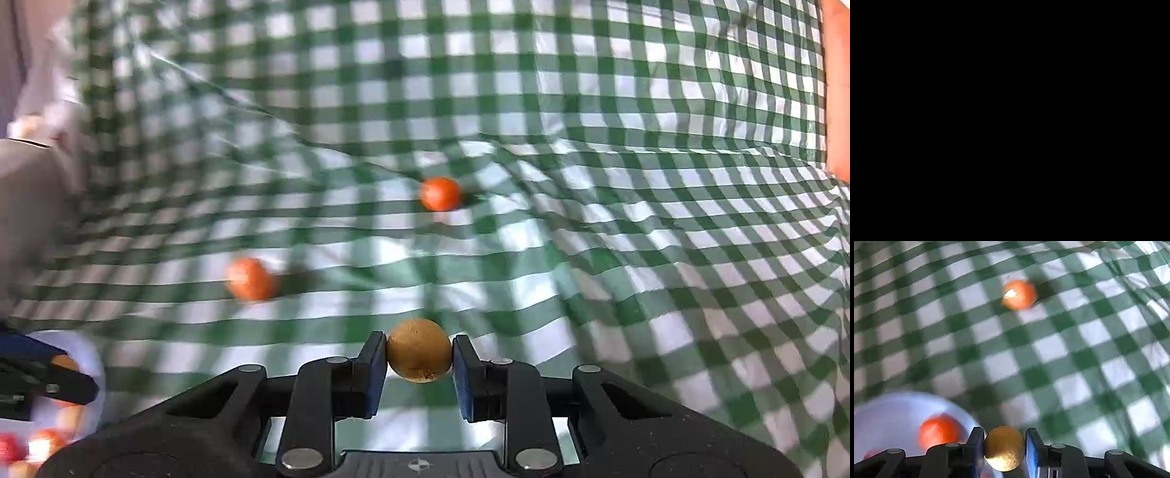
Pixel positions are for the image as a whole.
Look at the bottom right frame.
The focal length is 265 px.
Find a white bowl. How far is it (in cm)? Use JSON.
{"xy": [879, 417], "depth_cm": 25.1}
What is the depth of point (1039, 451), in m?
0.106
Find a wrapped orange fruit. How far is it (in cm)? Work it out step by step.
Location: (1019, 295)
Opposite edges: (1003, 293), (1037, 296)
Size in the image = sqrt((1037 - 1003)**2 + (296 - 293)**2) = 34 px
Physical size ~ 4.2 cm
Distance from the camera = focal length * physical size / size in the image = 265 * 4.2 / 34 = 32.7 cm
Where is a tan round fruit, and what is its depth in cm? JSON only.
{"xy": [1004, 448], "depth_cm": 12.8}
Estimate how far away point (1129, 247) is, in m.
0.363
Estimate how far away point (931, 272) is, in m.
0.367
